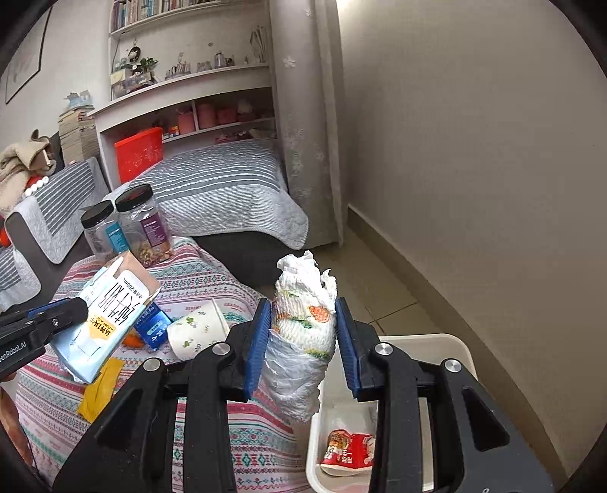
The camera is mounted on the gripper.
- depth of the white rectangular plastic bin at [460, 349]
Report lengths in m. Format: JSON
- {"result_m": 0.26}
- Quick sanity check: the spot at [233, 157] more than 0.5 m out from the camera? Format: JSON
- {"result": true}
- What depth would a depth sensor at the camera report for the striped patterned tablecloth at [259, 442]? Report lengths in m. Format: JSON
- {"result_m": 0.19}
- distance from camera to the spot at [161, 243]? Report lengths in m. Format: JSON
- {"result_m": 0.44}
